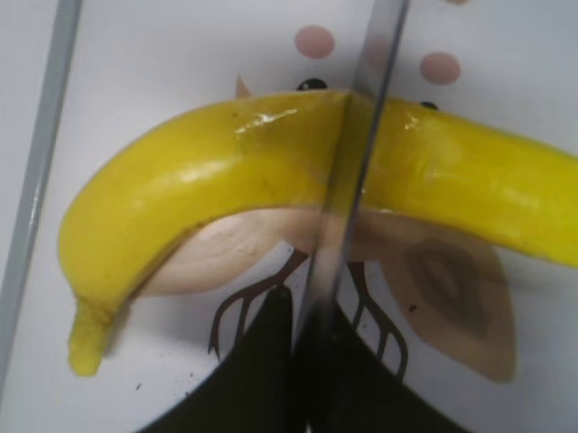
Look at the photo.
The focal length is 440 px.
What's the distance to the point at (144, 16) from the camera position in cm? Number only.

14.5

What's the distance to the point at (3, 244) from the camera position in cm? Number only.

14.6

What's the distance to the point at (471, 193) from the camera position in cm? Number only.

11.2

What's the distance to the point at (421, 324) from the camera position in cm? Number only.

14.5

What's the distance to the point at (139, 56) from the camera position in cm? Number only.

14.6

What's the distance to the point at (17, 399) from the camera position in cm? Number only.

14.6

